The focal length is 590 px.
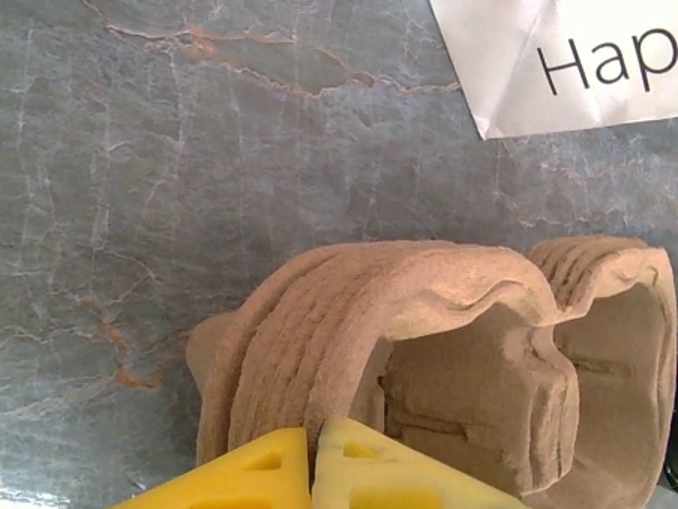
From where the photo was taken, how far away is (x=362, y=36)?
0.213 metres

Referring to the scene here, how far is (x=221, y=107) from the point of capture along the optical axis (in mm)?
180

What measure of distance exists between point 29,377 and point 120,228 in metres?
0.046

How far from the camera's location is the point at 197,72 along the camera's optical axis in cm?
17.5

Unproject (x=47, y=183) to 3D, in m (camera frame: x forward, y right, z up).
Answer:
(0.151, -0.077, 0.018)

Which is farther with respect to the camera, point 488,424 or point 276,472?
point 488,424

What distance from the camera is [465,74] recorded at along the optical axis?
0.794ft

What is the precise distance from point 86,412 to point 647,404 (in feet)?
0.616

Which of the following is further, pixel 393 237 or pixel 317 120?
pixel 393 237

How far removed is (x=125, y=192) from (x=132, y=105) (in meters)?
0.025

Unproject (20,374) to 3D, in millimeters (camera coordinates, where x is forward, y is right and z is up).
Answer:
(150, -83, -31)

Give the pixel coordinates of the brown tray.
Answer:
[443, 340]

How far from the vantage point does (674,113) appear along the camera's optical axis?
195mm

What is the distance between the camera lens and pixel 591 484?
215mm

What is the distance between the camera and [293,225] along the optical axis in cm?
20.0

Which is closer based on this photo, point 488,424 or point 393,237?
point 488,424

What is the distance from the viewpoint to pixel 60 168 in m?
0.153

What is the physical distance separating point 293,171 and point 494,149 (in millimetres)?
109
